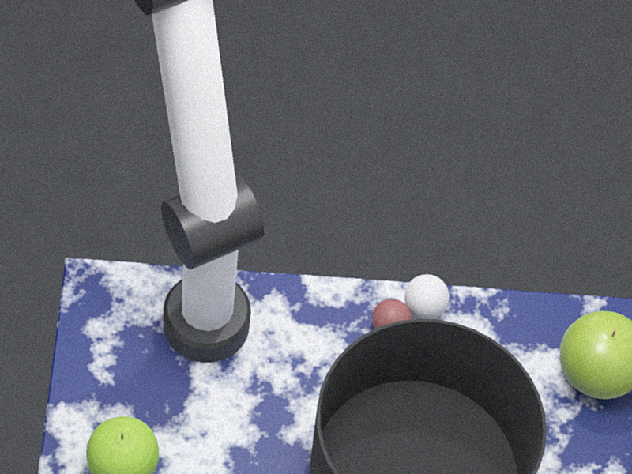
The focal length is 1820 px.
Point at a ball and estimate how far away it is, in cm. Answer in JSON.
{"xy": [389, 312], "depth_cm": 171.1}
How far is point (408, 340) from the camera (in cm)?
164.5
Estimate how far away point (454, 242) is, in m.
2.644
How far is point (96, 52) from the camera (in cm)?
277.0
